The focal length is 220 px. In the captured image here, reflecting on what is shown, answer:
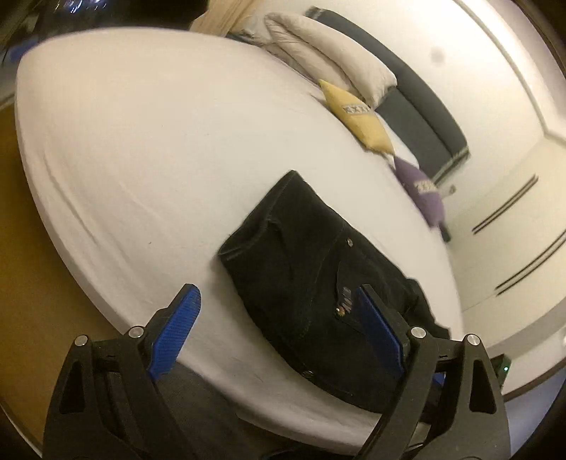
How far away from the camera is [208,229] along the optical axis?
245mm

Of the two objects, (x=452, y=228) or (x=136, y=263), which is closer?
(x=136, y=263)

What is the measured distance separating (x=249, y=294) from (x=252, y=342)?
0.051 meters

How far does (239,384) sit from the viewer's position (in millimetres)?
168

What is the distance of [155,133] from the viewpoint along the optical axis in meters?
0.269

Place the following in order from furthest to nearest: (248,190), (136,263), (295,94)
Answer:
(295,94)
(248,190)
(136,263)

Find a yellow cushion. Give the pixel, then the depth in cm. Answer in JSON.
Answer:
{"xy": [357, 117], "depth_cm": 91.2}

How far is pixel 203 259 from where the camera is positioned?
0.223m

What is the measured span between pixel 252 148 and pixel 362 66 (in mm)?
1408

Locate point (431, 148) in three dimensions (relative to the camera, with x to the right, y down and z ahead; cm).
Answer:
(153.3, -80.8, 165.7)

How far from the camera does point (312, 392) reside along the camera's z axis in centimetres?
20.1

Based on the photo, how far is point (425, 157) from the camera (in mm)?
1717

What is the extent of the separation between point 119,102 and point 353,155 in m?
0.777

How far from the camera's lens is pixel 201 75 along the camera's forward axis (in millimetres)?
466

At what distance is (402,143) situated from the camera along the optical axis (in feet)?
5.642

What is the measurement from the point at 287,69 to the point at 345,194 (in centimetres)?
121.9

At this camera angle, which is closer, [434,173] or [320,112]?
[320,112]

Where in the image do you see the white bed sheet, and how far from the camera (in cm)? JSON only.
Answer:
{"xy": [159, 159], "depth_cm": 25.2}

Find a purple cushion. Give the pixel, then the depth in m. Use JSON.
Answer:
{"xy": [425, 191], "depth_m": 1.003}

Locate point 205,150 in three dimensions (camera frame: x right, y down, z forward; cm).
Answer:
(-11.4, -12.5, 31.5)
